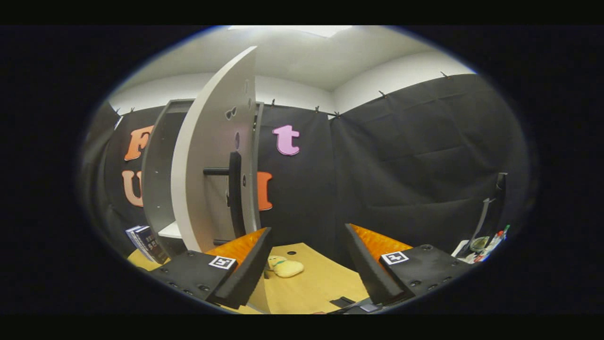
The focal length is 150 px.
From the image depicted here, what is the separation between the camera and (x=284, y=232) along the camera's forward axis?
3.463ft

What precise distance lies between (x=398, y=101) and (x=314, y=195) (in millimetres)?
1101

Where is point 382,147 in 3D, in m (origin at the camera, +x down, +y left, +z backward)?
(-0.247, -0.576, -1.049)

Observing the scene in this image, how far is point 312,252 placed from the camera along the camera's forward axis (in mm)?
869

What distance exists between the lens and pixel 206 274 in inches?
2.15

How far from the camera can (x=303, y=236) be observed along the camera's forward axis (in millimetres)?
1120

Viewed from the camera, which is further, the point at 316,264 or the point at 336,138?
the point at 336,138

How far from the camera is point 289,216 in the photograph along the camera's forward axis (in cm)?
109.1

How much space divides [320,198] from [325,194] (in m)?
0.06

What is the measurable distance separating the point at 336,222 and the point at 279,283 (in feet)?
2.84

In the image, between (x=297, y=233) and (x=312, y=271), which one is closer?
(x=312, y=271)

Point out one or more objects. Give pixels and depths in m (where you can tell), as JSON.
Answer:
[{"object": "wooden table", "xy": [325, 284], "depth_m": 0.496}, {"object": "grey cabinet", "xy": [158, 175]}, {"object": "white shelf", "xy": [170, 230]}, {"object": "black bar handle", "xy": [235, 189]}, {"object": "black stand", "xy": [490, 212]}, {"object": "small yellow plush toy", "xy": [285, 268], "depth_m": 0.594}]

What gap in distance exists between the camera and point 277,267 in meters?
0.61

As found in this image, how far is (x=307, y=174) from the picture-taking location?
3.913 feet

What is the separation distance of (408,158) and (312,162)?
728 mm

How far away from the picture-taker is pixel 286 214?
1.08m

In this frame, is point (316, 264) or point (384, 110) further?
point (384, 110)

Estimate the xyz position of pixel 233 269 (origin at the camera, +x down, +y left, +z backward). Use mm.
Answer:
(66, 45, -71)
